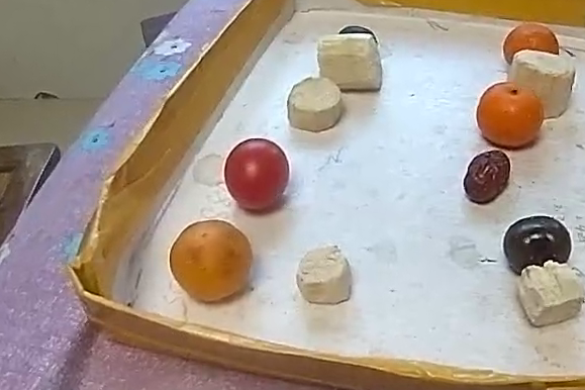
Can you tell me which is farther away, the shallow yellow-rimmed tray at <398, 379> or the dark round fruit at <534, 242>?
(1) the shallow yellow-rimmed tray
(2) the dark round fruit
2
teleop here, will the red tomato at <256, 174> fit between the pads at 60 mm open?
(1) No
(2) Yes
2
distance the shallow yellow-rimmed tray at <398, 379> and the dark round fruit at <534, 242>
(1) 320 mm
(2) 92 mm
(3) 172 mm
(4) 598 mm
2
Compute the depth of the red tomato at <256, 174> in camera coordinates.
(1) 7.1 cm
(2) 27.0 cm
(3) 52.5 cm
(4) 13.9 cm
2
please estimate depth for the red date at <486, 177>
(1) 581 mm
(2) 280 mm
2
